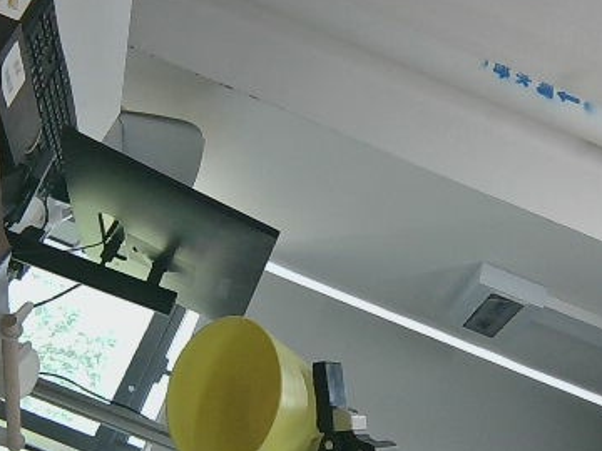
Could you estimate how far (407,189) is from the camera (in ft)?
8.202

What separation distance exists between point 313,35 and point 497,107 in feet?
2.137

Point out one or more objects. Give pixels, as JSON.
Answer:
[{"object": "cup", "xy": [241, 395]}]

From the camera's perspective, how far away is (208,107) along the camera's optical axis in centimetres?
245.4

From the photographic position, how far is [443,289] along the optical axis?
9.323ft

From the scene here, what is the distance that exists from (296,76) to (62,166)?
159.4cm

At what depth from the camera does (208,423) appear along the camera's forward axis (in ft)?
1.668

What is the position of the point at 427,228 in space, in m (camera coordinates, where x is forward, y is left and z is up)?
(2.614, -0.420, -0.010)

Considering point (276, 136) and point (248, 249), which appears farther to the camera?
point (276, 136)

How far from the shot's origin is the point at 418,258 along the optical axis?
2.745 meters

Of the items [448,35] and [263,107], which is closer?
[263,107]

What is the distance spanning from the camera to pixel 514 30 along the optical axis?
9.134 ft

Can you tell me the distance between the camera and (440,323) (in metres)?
2.993

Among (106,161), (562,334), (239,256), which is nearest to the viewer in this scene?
(106,161)

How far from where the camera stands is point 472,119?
8.345 ft

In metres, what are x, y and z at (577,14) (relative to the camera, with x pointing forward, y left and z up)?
(2.689, -0.926, 0.706)

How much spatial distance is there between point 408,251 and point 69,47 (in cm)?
179.8

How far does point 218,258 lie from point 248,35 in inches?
66.17
